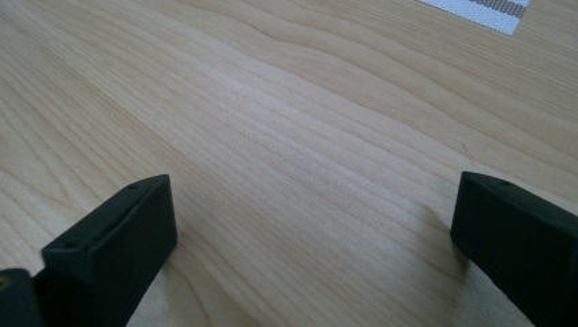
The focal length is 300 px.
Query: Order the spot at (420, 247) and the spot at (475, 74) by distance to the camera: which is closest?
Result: The spot at (420, 247)
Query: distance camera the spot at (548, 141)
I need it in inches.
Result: 4.5 inches
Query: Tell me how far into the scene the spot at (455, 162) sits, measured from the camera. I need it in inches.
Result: 4.3 inches
